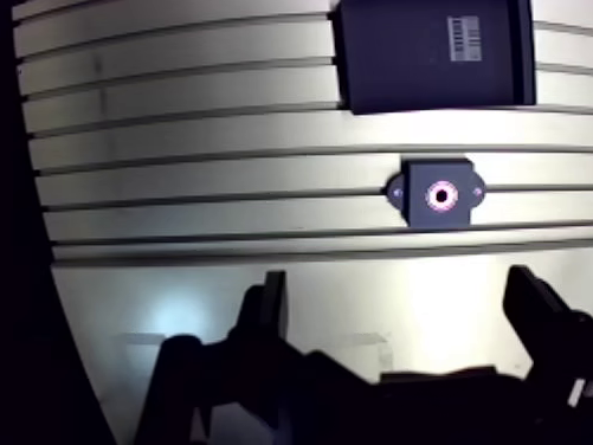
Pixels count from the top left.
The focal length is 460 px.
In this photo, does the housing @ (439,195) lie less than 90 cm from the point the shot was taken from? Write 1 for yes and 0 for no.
1
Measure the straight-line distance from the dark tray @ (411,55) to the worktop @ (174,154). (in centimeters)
It's about 28.7 cm.
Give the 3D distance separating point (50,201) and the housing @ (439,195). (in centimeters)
It comes to 49.0 cm.
